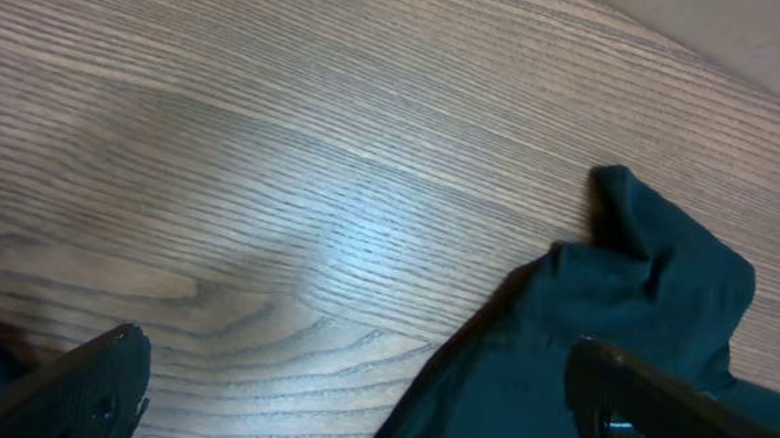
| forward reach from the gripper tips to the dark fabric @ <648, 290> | 6 inches |
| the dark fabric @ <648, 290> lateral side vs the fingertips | right |
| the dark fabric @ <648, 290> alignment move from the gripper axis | 7 inches to the right, 4 inches down |
